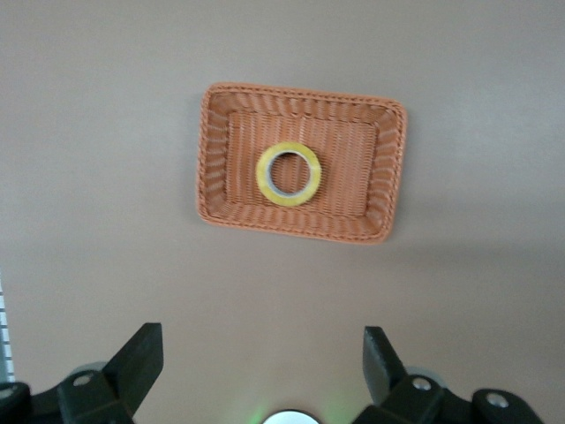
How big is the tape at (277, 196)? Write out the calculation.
Real size ≈ 11.2 cm
Opposite edges: (288, 141), (288, 206)
Apparent size = 206 − 141 = 65 px
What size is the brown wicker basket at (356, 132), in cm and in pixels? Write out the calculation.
Real size ≈ 34.5 cm
Opposite edges: (199, 152), (400, 173)
Apparent size = √((400 − 199)² + (173 − 152)²) = 202 px
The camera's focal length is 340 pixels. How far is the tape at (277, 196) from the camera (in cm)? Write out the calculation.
Depth = focal length × real size / apparent size = 340 × 11.2 / 65 = 58.6 cm
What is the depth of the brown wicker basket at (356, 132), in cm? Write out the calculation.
Depth = focal length × real size / apparent size = 340 × 34.5 / 202 = 58.1 cm
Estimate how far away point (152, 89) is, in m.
0.647
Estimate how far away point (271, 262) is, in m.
0.681
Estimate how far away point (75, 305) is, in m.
0.735
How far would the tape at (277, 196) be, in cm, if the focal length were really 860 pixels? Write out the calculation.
Depth = focal length × real size / apparent size = 860 × 11.2 / 65 = 148.2 cm
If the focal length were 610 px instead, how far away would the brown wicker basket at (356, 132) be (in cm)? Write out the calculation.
Depth = focal length × real size / apparent size = 610 × 34.5 / 202 = 104.2 cm
